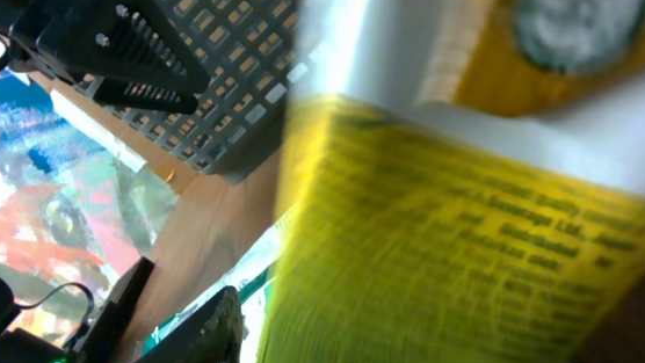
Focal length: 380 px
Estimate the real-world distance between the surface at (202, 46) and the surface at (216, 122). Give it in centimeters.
9.0 cm

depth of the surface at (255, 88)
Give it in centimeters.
45.4 cm

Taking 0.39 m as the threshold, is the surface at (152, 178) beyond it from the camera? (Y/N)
Y

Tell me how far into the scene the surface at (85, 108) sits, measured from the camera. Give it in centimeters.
82.1 cm

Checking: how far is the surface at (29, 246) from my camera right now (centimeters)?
93.4 cm

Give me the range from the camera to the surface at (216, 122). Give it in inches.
18.4 in

